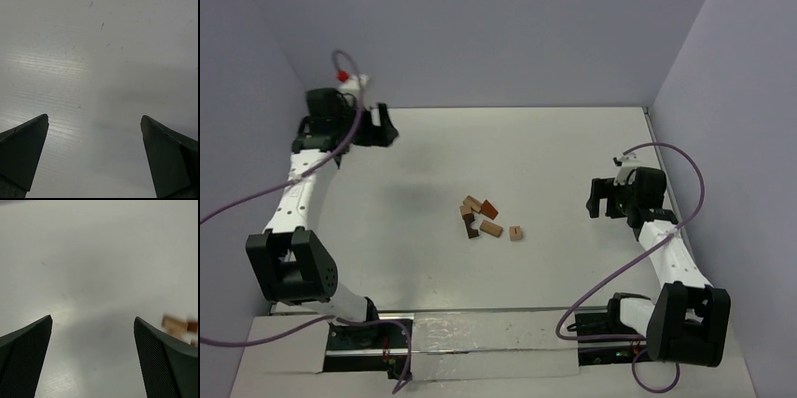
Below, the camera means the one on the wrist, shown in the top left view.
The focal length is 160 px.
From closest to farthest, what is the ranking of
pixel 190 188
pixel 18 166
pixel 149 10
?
pixel 190 188, pixel 18 166, pixel 149 10

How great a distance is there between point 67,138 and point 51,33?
159 mm

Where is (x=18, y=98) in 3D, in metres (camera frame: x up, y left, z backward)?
(0.000, 0.125, -0.252)

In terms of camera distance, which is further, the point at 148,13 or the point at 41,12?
the point at 41,12

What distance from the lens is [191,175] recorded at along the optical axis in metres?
0.066

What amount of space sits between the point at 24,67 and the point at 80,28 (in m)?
0.104

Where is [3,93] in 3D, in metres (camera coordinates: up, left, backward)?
(0.008, 0.151, -0.255)

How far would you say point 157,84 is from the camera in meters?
0.222

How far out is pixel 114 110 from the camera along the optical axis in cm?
23.2

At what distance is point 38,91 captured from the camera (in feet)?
0.810

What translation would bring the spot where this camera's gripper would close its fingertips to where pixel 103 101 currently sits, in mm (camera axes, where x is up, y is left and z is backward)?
(14, -11, -84)

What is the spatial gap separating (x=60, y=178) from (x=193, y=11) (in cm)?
30.3

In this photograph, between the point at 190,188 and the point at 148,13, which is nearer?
the point at 190,188

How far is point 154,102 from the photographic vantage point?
22.3 cm

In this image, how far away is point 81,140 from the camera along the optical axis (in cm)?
24.0

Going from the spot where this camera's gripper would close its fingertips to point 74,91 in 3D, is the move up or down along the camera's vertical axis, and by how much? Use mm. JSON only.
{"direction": "up", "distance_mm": 29}

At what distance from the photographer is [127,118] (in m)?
0.229

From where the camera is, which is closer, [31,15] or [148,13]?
[148,13]

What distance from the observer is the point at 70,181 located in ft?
0.803

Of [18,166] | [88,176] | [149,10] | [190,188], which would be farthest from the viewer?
[88,176]

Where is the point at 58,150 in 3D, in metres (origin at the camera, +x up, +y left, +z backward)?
(-0.078, 0.061, -0.246)

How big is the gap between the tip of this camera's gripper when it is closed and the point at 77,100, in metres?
0.095

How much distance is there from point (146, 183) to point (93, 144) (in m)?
0.093

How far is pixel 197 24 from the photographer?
0.696 feet

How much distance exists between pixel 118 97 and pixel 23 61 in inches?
6.09

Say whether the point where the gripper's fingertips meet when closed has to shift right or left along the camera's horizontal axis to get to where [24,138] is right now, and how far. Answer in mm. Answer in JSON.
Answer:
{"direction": "left", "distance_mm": 44}

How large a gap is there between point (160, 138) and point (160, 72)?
0.468 feet
